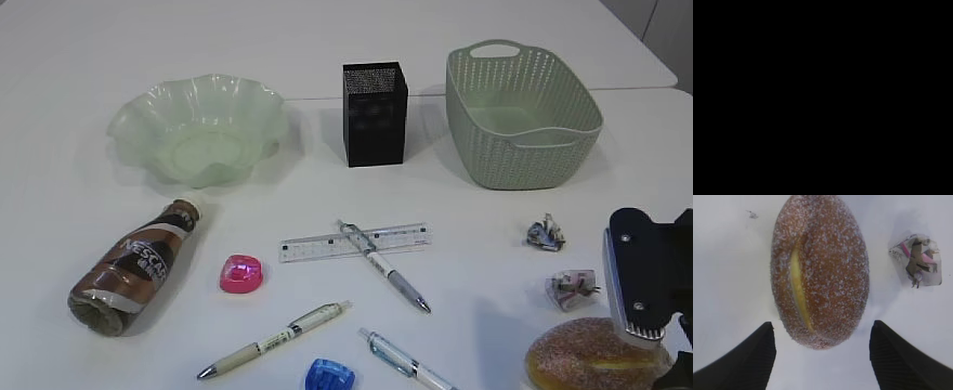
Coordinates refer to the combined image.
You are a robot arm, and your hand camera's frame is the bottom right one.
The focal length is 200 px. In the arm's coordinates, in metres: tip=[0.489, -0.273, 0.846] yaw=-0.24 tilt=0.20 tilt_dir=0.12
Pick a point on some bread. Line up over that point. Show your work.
Bread: at (819, 270)
Where the gripper would land: (821, 326)
Offset right in the image ≈ -0.002 m
Offset up in the image ≈ 0.037 m
Image right, in the arm's axes = (cos(yaw), sin(yaw)) = (cos(-0.24), sin(-0.24)) = (0.971, -0.238)
Image up, in the arm's axes = (-sin(yaw), cos(yaw)) = (0.238, 0.971)
Move = offset right * image right + offset up * image up = -0.002 * (0.971, -0.238) + 0.037 * (0.238, 0.971) = (0.007, 0.036) m
Goal = tip + move = (0.489, -0.273) + (0.007, 0.036) = (0.496, -0.237) m
Distance to move = sqrt(0.007^2 + 0.036^2) = 0.037 m
Lined up before moving (within 0.02 m)? 0.037 >= 0.02, so no
